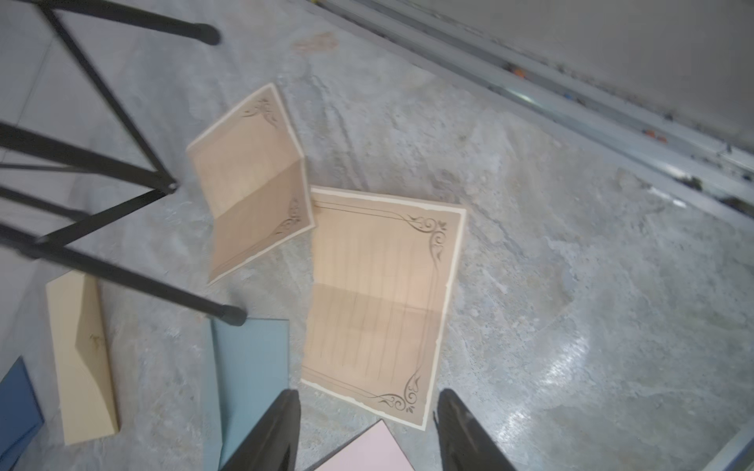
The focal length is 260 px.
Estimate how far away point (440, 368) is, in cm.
23.0
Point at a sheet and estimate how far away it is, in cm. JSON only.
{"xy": [386, 242], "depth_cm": 24.9}
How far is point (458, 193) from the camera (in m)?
0.235
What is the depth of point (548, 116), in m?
0.222
